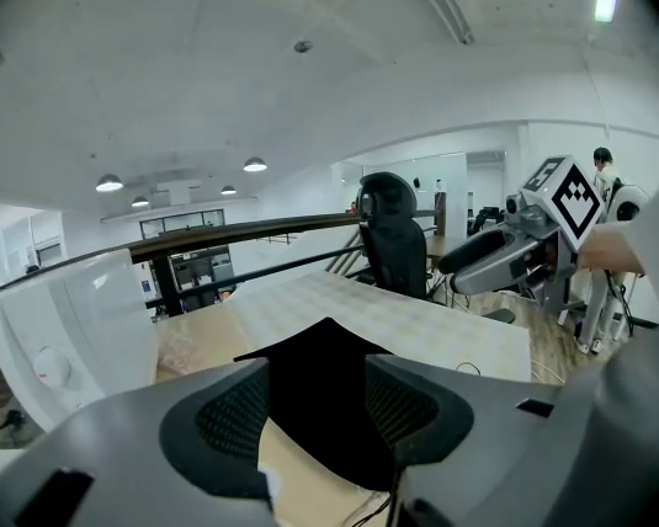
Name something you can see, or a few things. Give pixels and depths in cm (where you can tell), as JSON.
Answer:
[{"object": "cord", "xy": [357, 525]}, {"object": "bag", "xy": [323, 374], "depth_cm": 28.8}]

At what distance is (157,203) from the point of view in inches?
163.64

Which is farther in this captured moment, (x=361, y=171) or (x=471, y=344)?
(x=361, y=171)

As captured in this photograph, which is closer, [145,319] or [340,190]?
[145,319]

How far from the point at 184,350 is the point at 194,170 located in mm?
5969

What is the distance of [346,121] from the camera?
3.032m

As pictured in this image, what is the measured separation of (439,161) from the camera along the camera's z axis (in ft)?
12.944

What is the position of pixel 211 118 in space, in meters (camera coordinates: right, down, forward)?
(-2.200, -2.798, 2.632)

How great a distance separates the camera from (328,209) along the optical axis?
451.1cm

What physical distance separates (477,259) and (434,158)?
5203mm

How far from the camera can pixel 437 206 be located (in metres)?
2.386

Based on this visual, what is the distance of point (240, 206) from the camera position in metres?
6.153

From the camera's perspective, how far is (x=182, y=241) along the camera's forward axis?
56.2cm

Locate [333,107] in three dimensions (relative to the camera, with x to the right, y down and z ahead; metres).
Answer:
(0.109, -2.952, 2.941)

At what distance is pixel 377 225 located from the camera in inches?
24.41

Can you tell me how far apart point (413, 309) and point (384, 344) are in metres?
0.179

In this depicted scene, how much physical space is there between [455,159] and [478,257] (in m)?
5.164
